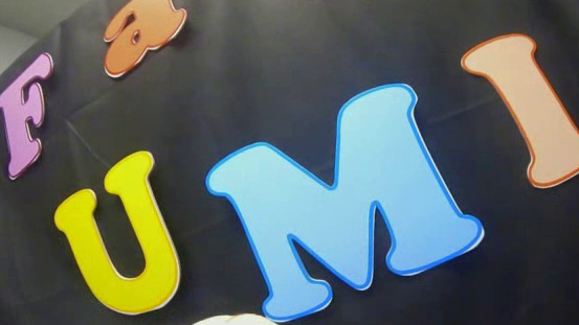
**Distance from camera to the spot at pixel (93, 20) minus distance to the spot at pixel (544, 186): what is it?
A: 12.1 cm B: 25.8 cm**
B

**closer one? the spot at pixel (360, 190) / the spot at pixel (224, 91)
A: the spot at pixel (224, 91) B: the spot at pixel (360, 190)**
B

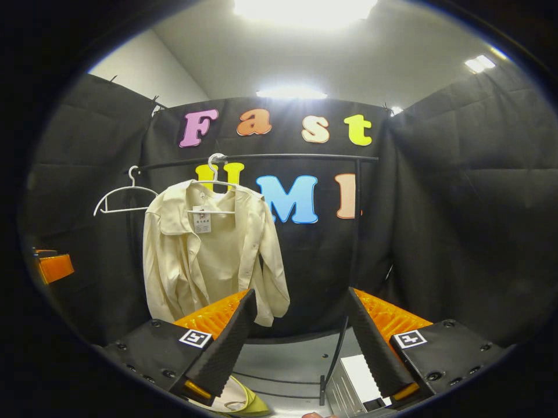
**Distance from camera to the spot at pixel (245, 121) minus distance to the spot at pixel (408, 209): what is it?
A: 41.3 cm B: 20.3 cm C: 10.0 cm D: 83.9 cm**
B

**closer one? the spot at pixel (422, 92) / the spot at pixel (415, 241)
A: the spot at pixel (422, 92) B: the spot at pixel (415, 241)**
B

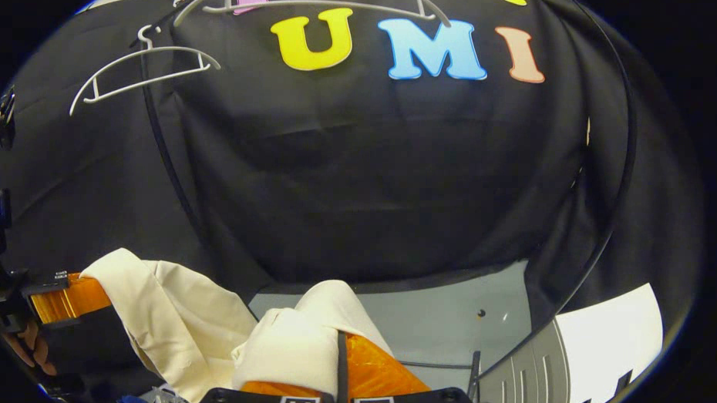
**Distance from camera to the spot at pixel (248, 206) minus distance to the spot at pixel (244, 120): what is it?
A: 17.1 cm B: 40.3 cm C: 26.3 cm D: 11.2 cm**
A

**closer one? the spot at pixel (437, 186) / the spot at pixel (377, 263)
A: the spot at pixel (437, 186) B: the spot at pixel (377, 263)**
A

